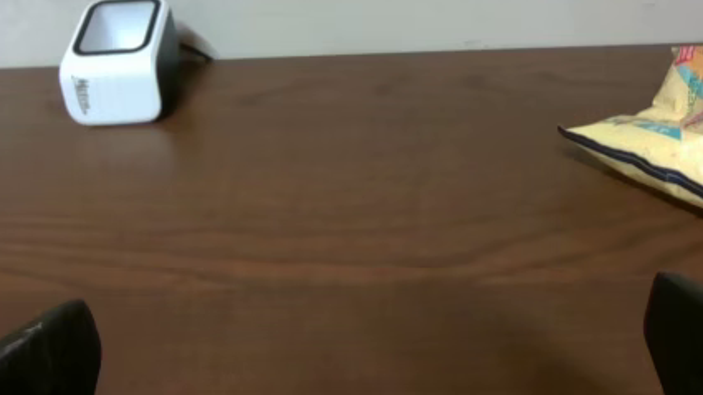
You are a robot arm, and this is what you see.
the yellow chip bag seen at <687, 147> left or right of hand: right
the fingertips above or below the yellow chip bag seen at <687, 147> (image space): below
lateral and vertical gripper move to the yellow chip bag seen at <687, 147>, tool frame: right by 20.8 centimetres, then down by 7.4 centimetres
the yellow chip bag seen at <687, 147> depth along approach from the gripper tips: 23.6 centimetres
